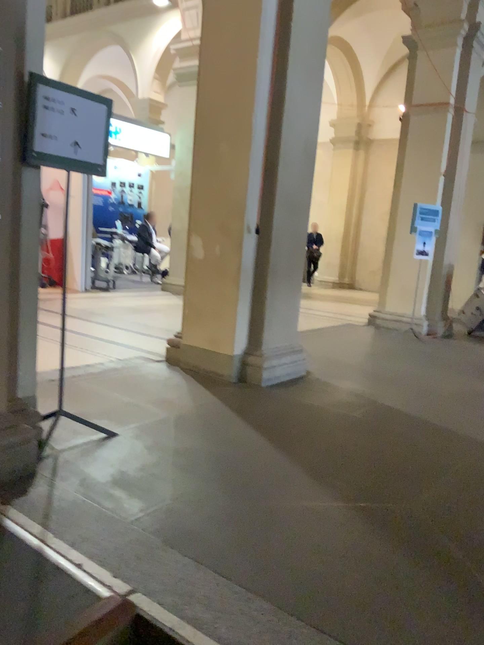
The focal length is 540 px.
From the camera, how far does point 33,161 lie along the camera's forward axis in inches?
98.3

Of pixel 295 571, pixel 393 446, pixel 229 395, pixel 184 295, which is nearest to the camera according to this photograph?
pixel 295 571

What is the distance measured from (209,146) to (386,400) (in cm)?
245

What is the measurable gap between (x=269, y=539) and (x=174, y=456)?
2.82ft

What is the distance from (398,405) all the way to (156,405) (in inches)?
71.7

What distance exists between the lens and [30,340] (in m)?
2.73

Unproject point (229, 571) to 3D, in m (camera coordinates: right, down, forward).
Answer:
(-0.05, 0.88, 1.86)

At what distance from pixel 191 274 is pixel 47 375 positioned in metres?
1.40

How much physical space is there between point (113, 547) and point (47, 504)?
0.43 m

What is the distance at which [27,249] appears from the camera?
8.54 ft

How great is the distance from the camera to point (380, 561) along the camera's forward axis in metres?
2.01

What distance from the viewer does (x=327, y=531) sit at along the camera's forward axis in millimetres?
2188

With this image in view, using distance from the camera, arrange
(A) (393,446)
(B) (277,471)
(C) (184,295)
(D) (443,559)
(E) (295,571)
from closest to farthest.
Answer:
(E) (295,571), (D) (443,559), (B) (277,471), (A) (393,446), (C) (184,295)

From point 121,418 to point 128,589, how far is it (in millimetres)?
1634

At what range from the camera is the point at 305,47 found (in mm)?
4082

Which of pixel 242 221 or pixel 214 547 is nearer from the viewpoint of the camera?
pixel 214 547

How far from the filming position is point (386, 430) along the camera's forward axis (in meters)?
3.47

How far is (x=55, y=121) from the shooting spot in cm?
257

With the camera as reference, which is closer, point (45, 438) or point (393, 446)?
point (45, 438)

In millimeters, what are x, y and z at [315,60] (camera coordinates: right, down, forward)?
(558, -2015, 4145)

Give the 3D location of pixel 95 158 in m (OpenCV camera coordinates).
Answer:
(-0.77, -0.84, 2.79)

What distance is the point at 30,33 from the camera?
248 cm

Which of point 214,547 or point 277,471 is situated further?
point 277,471
